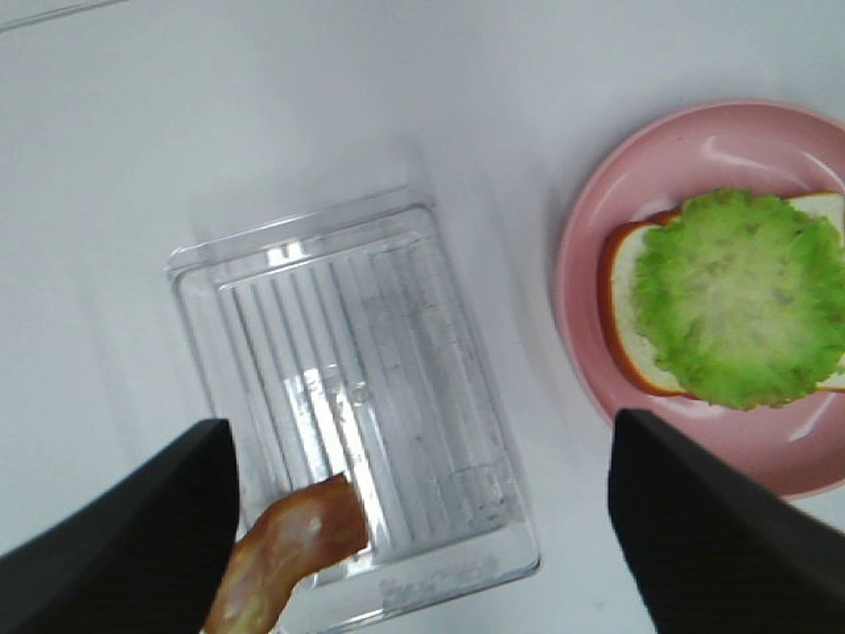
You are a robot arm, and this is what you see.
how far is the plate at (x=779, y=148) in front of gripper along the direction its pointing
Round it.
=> ~26 centimeters
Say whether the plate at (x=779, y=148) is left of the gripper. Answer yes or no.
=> No
